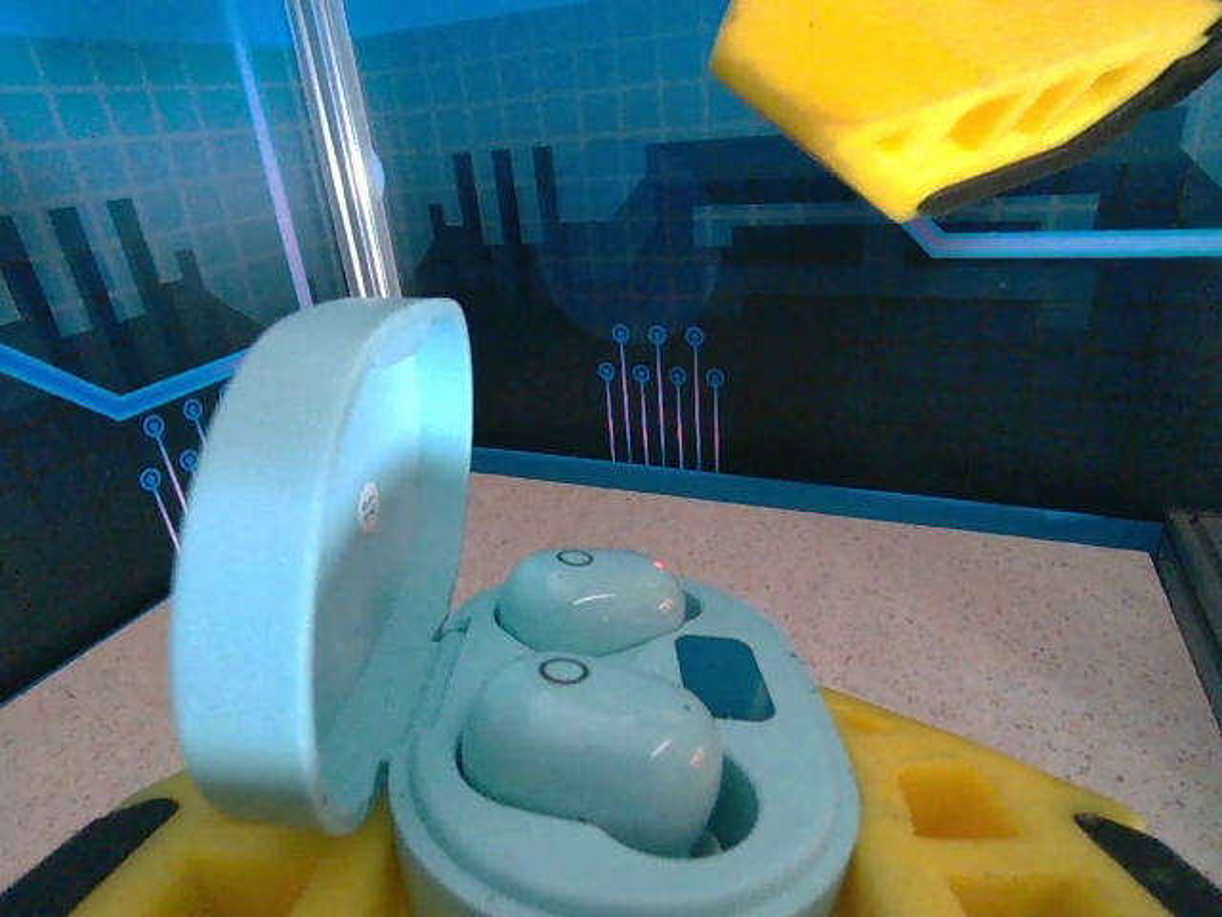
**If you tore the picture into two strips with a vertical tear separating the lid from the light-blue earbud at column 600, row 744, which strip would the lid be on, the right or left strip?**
left

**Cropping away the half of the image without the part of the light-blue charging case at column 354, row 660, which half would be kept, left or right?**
left

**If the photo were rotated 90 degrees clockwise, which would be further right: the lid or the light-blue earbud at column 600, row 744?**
the lid

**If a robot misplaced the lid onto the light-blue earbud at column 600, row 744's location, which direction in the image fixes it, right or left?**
left

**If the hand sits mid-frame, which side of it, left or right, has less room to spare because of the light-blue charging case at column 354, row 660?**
left

